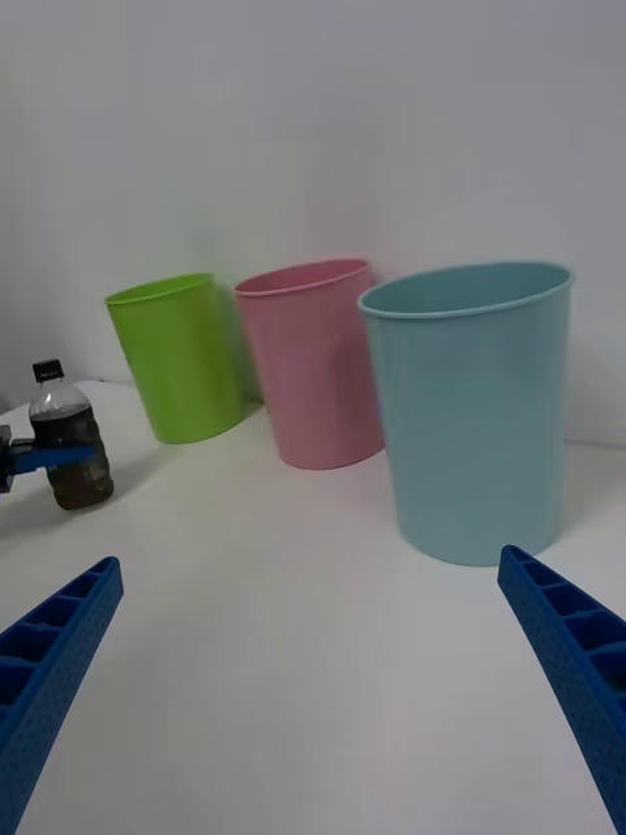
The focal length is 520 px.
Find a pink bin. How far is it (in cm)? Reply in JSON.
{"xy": [313, 364], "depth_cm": 53.3}
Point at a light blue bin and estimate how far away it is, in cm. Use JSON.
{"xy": [475, 405], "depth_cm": 34.9}
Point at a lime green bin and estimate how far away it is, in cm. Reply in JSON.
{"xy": [178, 356], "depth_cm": 68.2}
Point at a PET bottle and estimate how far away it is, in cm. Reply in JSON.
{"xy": [65, 442], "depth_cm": 58.4}
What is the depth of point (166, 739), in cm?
34.5
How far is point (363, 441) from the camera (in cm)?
59.6
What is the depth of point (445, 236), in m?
0.519
